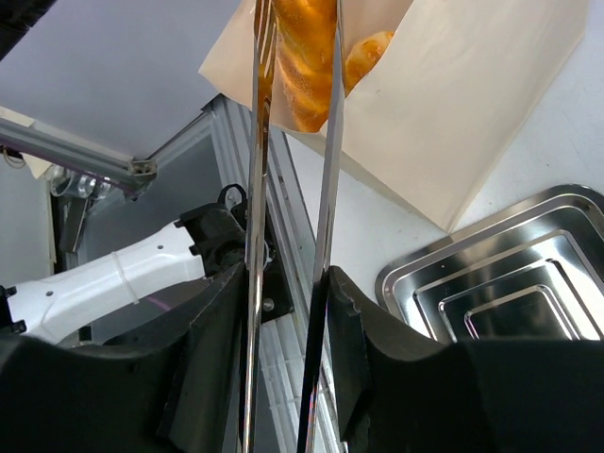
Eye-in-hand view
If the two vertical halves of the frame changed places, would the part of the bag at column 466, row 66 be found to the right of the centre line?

No

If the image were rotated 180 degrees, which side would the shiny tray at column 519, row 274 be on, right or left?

Left

